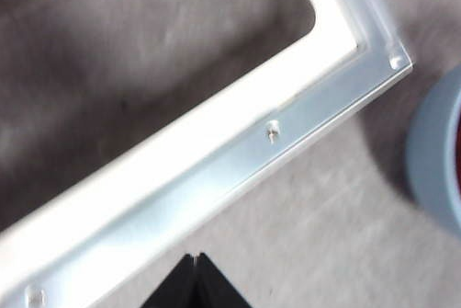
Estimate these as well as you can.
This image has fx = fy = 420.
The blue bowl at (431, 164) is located 160 mm from the end effector's fingertips.
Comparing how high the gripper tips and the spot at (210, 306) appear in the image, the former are higher.
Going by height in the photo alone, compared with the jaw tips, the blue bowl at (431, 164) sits higher.
